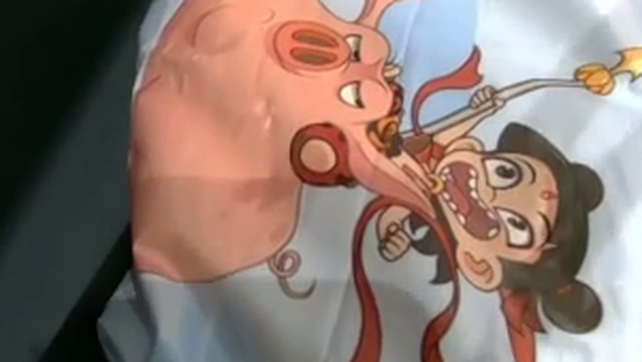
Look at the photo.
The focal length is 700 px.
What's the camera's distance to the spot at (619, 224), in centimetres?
8.6 cm
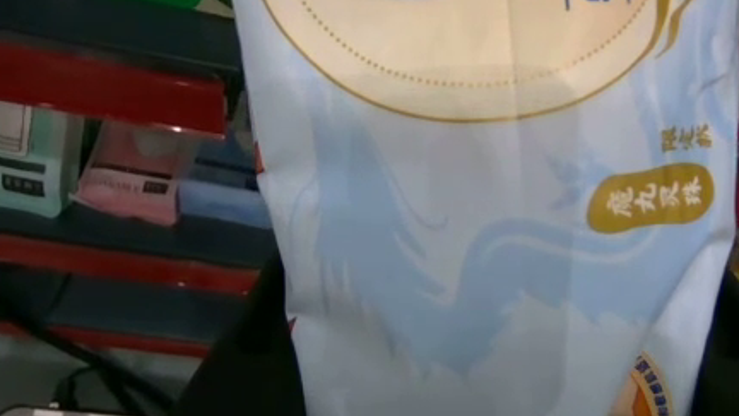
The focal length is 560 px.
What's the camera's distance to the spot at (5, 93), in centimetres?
35.4 cm
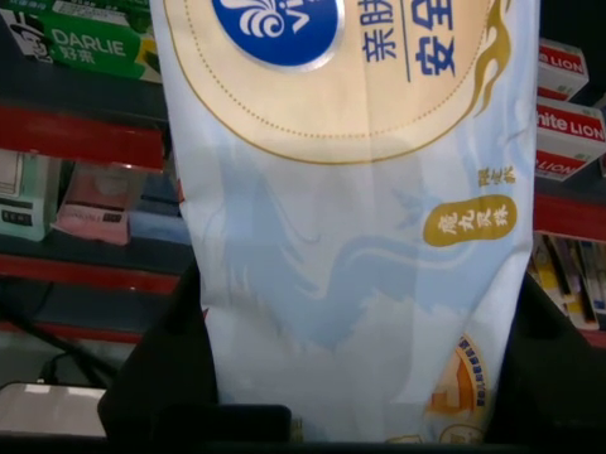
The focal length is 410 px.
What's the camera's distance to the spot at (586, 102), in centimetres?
38.9 cm
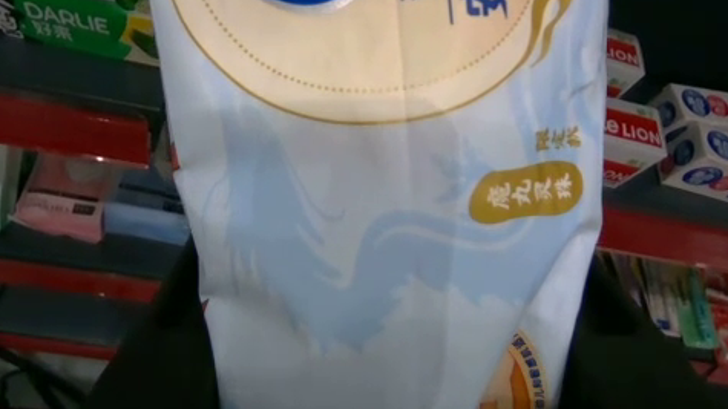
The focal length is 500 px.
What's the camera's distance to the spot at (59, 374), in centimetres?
105.8 cm
